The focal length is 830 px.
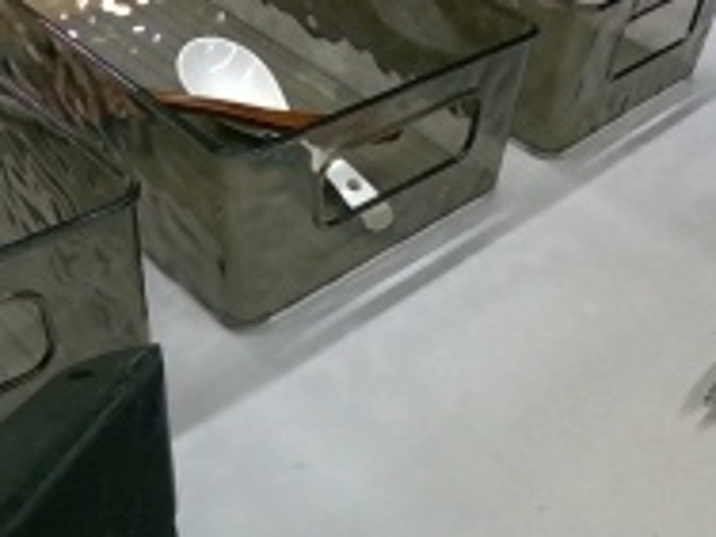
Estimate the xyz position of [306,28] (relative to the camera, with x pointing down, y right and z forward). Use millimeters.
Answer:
(-122, -25, 436)

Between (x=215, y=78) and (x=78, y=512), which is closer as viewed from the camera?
(x=78, y=512)

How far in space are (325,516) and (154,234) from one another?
0.13 m

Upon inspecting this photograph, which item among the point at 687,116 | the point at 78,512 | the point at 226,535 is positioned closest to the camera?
the point at 78,512

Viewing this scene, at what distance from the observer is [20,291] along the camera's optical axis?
0.717 ft

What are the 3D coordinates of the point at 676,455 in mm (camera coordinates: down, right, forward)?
(64, 109, 271)

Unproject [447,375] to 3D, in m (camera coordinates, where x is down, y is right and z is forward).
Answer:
(0.038, 0.032, 0.292)

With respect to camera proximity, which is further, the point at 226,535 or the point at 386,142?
the point at 386,142

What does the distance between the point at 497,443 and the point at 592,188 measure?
0.534 feet

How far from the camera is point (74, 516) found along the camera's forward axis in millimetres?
76

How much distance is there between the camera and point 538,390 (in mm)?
290

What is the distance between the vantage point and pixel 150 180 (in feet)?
0.95

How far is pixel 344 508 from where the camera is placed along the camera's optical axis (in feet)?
0.81

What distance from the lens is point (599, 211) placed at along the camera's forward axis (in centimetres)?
37.2

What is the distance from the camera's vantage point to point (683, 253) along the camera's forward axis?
0.35 metres

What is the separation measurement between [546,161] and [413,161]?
85 millimetres

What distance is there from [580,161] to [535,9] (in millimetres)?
77

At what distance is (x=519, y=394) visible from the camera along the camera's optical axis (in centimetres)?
28.7

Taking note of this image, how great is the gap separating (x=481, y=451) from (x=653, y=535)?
0.197 feet

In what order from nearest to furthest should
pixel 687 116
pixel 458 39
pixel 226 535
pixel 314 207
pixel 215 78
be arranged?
pixel 226 535 < pixel 314 207 < pixel 458 39 < pixel 215 78 < pixel 687 116

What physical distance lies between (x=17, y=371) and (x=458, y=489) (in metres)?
0.15

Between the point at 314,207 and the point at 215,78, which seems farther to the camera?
the point at 215,78

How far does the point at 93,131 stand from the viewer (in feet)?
1.01
